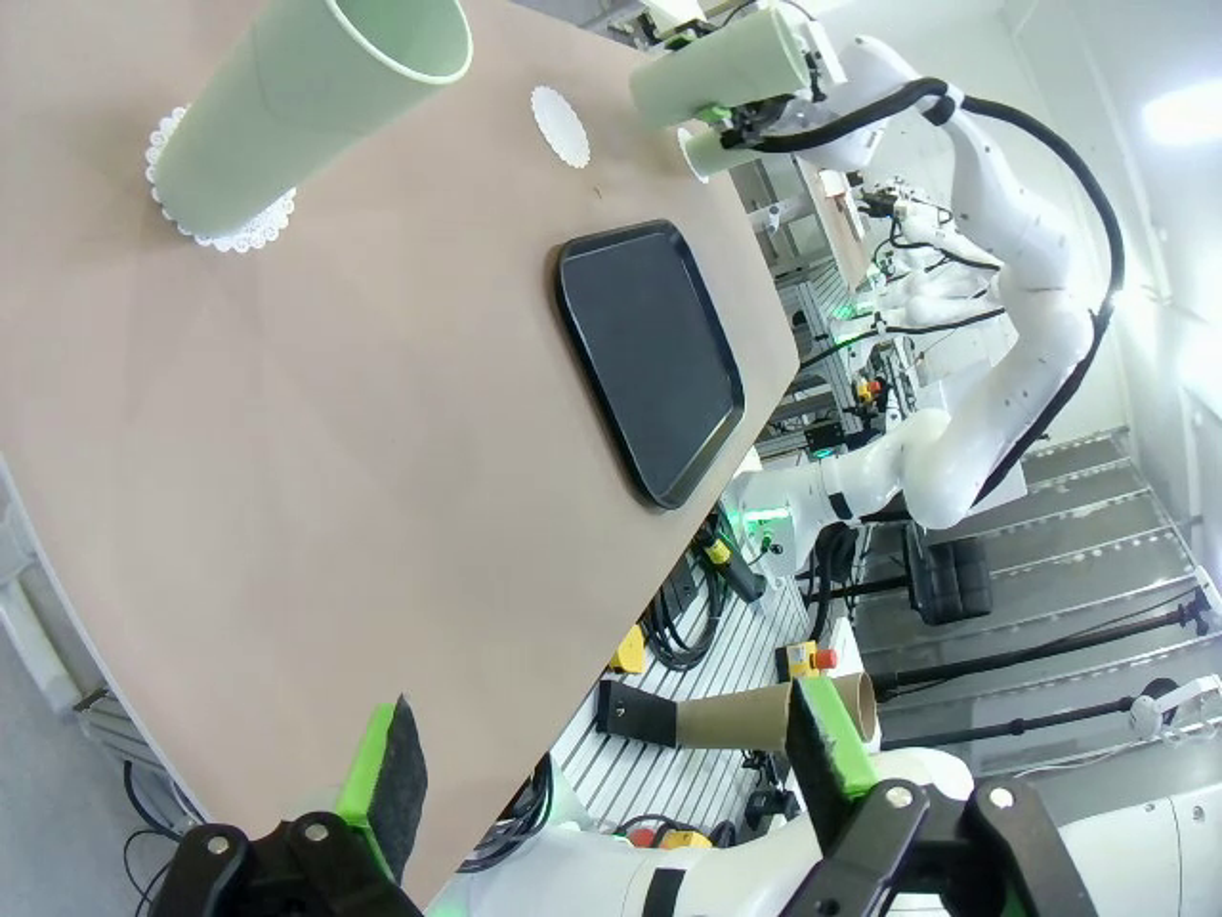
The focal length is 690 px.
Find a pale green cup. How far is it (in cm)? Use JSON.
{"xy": [749, 62], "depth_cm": 56.1}
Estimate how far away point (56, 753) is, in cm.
76.9
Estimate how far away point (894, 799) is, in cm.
9.5
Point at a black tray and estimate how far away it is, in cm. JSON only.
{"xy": [634, 304], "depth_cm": 69.2}
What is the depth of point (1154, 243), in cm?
293.4
